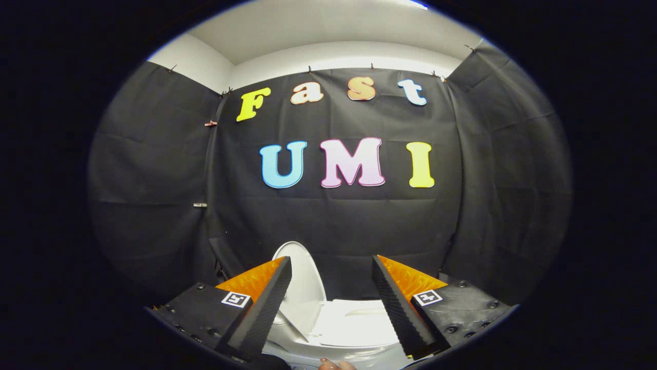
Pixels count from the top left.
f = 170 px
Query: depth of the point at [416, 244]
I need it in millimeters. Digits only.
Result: 858
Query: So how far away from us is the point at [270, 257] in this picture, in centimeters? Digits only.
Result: 93.8
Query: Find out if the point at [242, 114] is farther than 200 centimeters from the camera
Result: no
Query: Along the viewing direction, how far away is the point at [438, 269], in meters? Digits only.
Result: 0.868
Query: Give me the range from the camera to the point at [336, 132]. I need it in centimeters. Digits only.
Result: 95.7
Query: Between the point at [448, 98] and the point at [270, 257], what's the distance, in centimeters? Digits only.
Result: 185.9
